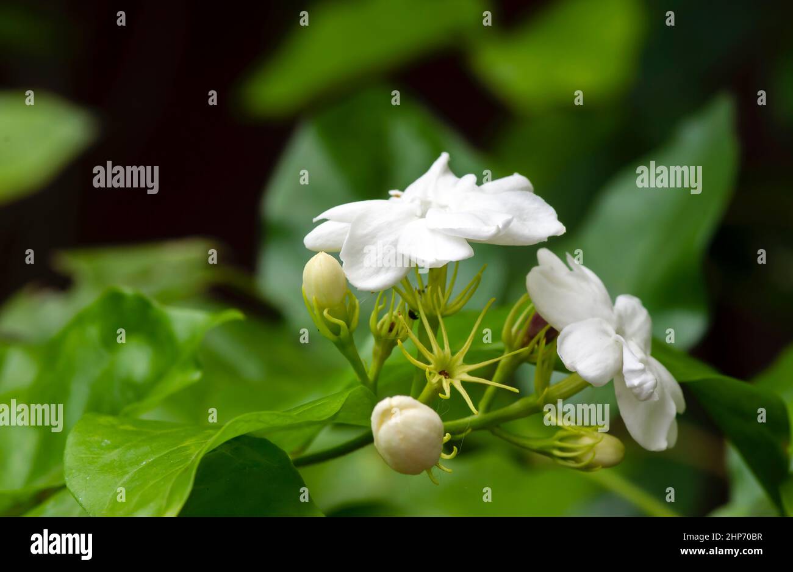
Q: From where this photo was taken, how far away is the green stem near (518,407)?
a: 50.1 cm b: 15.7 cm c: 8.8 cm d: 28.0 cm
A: b
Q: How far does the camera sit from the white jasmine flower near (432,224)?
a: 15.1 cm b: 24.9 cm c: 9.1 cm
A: a
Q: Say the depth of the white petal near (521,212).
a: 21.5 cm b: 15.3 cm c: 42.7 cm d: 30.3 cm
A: b
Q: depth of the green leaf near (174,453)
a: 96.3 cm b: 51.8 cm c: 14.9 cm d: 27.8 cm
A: c
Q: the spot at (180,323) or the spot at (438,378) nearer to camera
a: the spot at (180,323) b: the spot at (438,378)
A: b
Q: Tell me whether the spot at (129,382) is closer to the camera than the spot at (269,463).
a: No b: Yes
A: a
